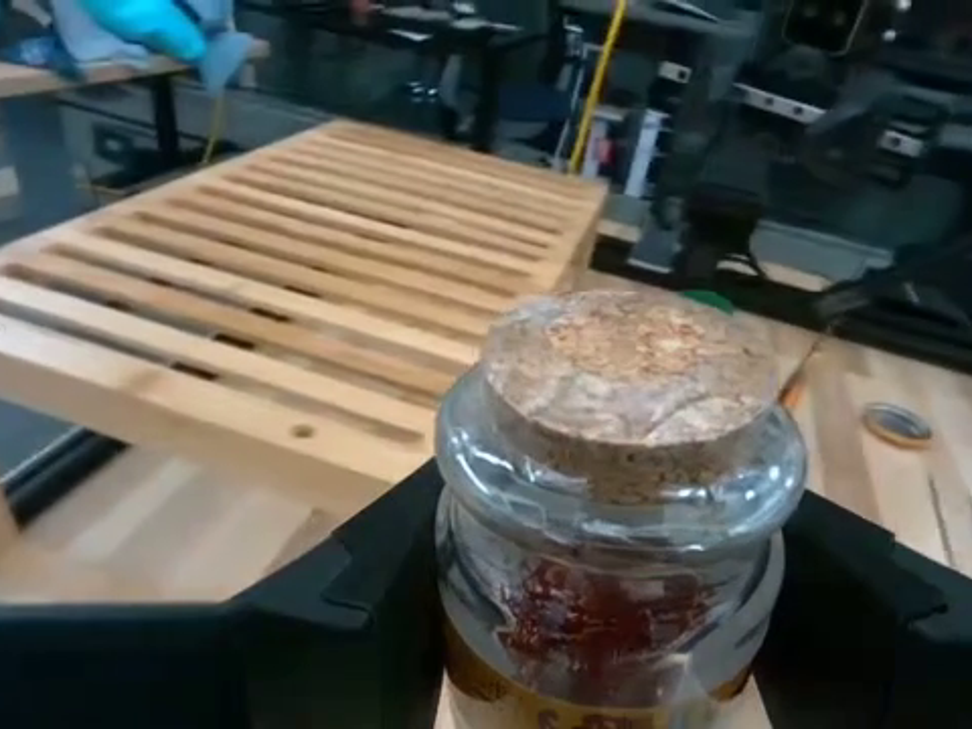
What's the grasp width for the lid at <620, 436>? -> About 0.038 meters.
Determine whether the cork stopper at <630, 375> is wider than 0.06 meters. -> No.
